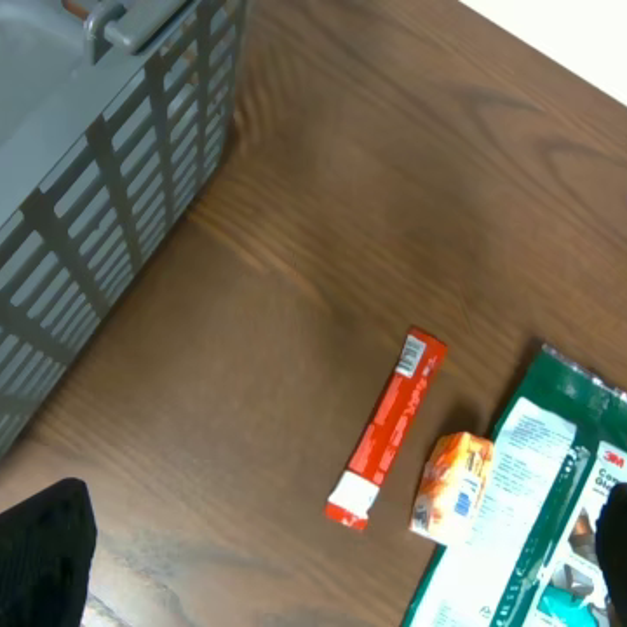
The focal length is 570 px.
distance, fingertips to the grey slatted plastic basket at pixel (x=42, y=237): 18 centimeters
